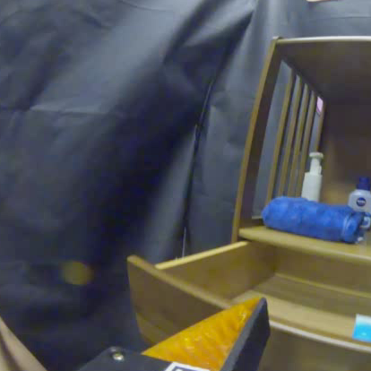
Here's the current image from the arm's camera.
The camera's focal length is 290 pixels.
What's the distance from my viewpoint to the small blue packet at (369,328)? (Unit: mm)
280 millimeters
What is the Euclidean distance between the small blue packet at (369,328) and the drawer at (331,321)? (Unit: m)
0.070 meters
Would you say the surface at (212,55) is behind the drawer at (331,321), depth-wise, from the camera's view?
yes
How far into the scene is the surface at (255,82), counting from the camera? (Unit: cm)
84.7 centimeters
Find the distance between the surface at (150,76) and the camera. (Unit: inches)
29.2 inches
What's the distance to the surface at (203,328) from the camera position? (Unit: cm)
11.3 centimeters
